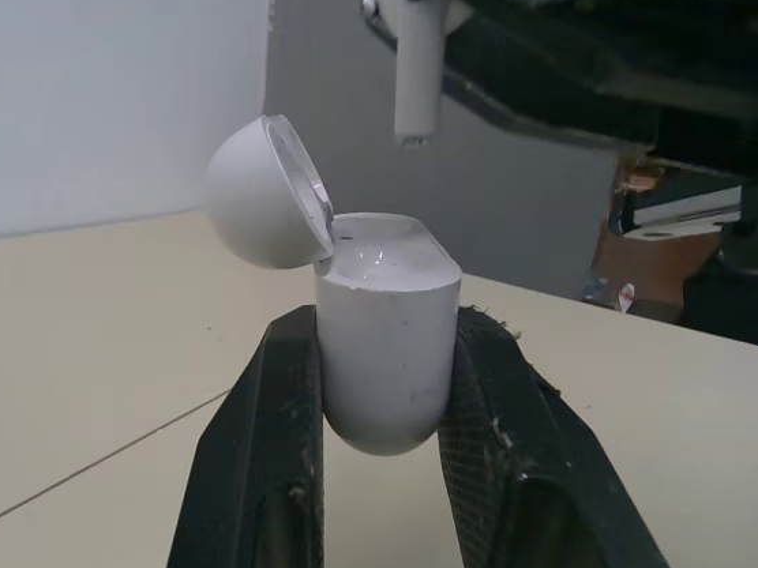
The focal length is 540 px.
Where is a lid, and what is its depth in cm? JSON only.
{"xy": [256, 195], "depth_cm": 6.9}
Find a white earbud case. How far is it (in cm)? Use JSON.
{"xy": [386, 360], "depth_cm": 7.1}
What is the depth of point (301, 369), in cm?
7.4
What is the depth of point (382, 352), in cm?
7.1
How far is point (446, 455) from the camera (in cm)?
8.4
